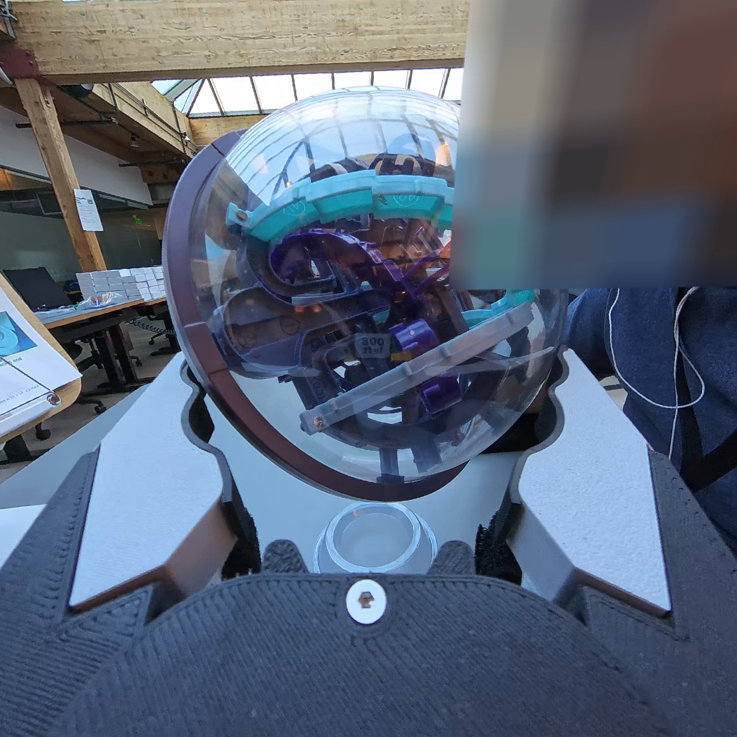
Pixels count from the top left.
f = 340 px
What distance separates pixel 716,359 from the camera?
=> Around 27.3 cm
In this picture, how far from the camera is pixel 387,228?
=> Around 10.5 cm
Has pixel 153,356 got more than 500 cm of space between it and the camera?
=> No
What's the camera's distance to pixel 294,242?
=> Around 10.5 cm
